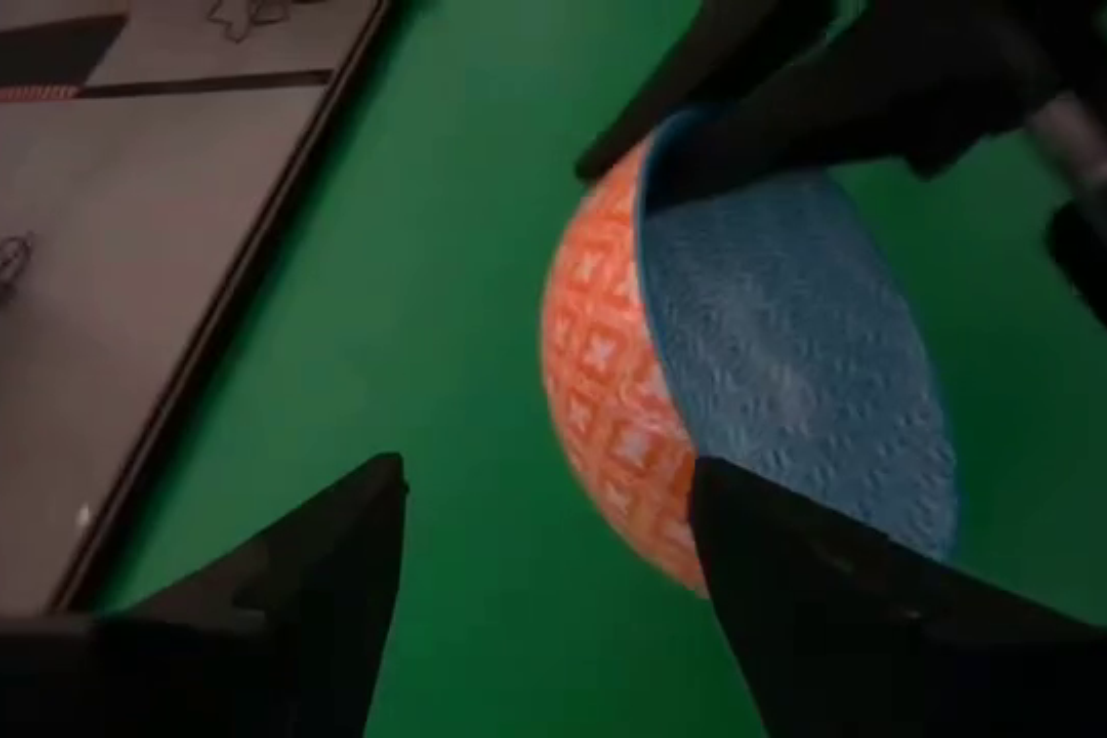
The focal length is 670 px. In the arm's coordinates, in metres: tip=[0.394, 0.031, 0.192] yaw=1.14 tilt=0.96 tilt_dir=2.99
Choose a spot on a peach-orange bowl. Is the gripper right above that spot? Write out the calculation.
Peach-orange bowl: pixel (611, 400)
Where the gripper would land: (706, 660)
Error right in the picture: about 0.008 m (as if seen from straight overhead; perspective puts the point's pixel left of the landing spot)
Error up in the picture: about 0.021 m
Picture right, in the arm's axes = (cos(yaw), sin(yaw)) = (cos(1.14), sin(1.14)) = (0.418, 0.909)
Picture up, in the arm's axes = (-sin(yaw), cos(yaw)) = (-0.909, 0.418)
Move = error right * picture right + error up * picture up = 0.008 * (0.418, 0.909) + 0.021 * (-0.909, 0.418) = (-0.016, 0.016) m
New position = tip + move = (0.394, 0.031) + (-0.016, 0.016) = (0.378, 0.047) m
Length of the move = sqrt((-0.016)^2 + 0.016^2) = 0.023 m
Lined up (within 0.02 m)? 0.023 >= 0.02, so no
